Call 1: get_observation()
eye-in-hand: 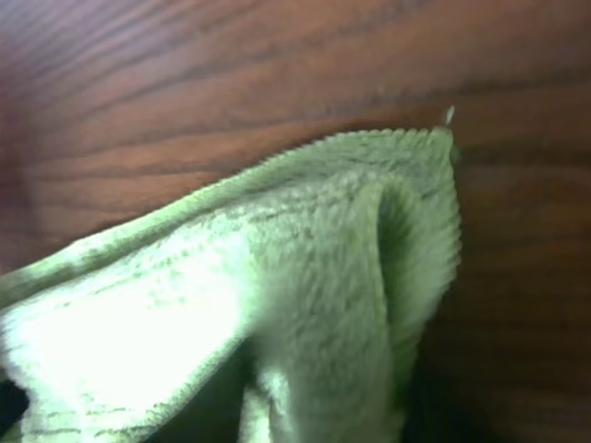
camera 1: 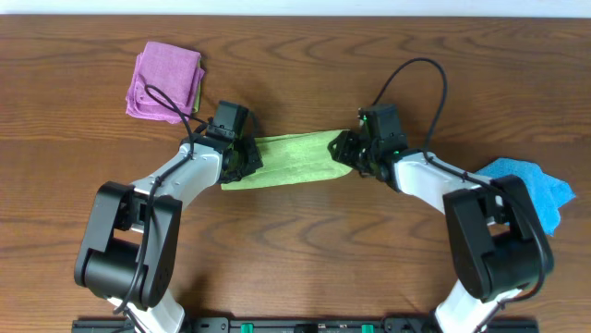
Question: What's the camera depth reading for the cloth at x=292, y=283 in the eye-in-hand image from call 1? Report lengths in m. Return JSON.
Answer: {"estimate_m": 0.084}

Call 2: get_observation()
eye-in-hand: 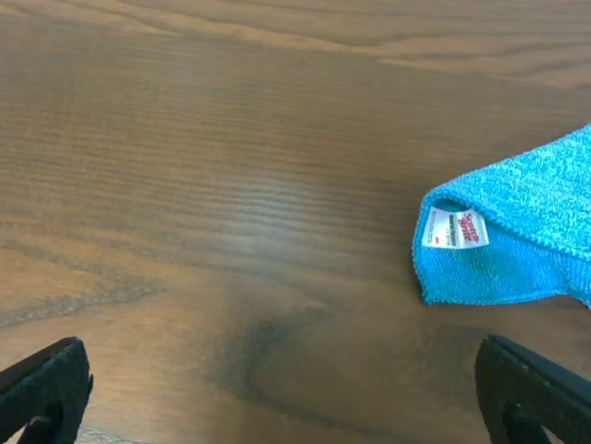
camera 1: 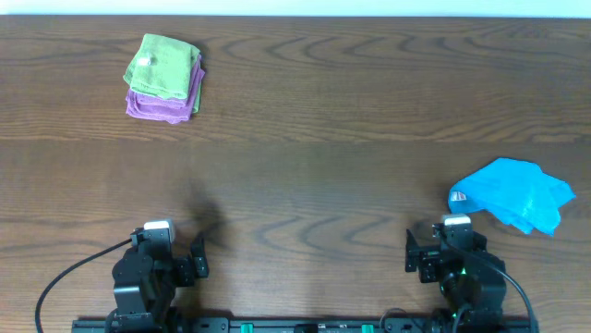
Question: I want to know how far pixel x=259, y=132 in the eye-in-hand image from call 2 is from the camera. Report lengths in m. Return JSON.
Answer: {"estimate_m": 0.226}

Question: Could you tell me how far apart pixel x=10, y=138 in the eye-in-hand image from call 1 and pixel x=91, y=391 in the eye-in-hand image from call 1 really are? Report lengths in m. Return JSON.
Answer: {"estimate_m": 0.140}

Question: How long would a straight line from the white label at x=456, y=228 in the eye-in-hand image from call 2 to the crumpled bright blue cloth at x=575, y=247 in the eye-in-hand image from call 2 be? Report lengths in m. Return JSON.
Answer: {"estimate_m": 0.050}

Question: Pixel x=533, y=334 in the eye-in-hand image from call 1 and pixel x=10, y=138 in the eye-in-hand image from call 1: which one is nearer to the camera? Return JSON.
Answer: {"estimate": "pixel x=533, y=334 in the eye-in-hand image from call 1"}

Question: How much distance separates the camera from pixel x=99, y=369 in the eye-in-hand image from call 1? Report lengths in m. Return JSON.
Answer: {"estimate_m": 0.160}

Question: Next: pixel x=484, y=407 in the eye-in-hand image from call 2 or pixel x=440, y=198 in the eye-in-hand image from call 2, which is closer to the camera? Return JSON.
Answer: {"estimate": "pixel x=484, y=407 in the eye-in-hand image from call 2"}

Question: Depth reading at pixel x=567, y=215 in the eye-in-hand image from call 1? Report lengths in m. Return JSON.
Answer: {"estimate_m": 0.072}

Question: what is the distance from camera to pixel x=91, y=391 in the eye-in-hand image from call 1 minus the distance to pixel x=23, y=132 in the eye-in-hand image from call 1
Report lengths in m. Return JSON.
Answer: {"estimate_m": -0.036}

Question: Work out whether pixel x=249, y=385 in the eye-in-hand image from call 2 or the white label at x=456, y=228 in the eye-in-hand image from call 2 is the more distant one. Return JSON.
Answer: {"estimate": "white label at x=456, y=228 in the eye-in-hand image from call 2"}

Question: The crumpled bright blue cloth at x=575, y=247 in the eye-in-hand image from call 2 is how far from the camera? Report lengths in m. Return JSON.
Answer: {"estimate_m": 0.184}

